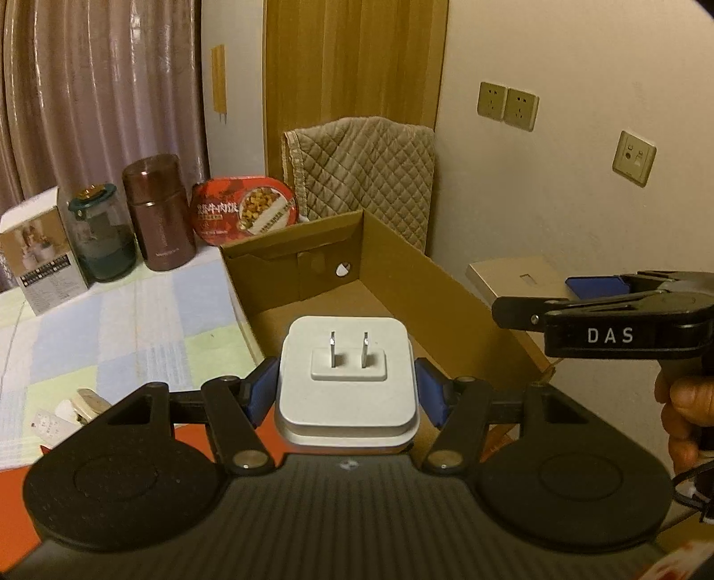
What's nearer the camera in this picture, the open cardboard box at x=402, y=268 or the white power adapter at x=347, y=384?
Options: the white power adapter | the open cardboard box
the white power adapter
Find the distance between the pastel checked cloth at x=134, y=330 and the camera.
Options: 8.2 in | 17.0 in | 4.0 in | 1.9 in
17.0 in
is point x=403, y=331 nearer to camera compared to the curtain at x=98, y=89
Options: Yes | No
Yes
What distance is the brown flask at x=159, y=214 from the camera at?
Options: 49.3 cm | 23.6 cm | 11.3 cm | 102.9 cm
49.3 cm
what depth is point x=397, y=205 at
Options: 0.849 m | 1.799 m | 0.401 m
0.849 m
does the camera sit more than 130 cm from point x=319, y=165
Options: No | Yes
No
